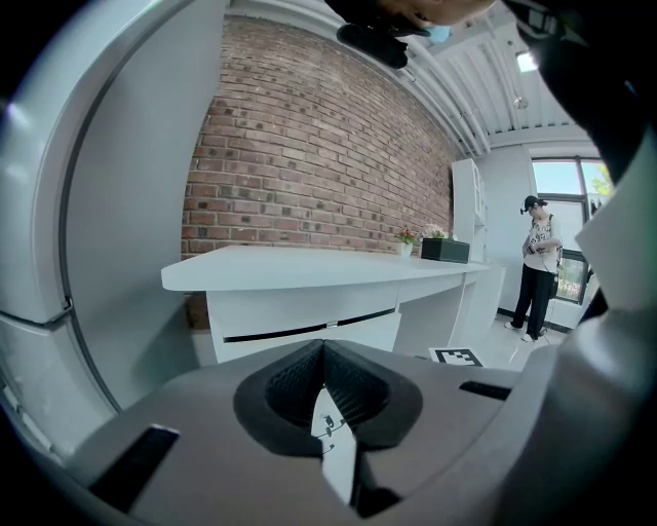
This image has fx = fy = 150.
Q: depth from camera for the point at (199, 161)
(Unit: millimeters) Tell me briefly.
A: It's roughly 493 mm from the lens.
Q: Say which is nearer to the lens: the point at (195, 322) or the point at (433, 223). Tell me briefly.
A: The point at (195, 322), I think.
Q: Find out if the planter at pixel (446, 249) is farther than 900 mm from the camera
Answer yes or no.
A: no
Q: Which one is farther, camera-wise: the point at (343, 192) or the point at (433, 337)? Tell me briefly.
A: It's the point at (343, 192).
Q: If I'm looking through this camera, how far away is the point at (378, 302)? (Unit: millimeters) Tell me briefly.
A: Close to 271 mm.
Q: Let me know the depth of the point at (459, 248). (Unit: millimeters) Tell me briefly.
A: The camera is 591 mm from the point at (459, 248).
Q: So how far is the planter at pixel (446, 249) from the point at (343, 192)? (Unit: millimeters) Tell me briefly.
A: About 610 mm, straight-line.
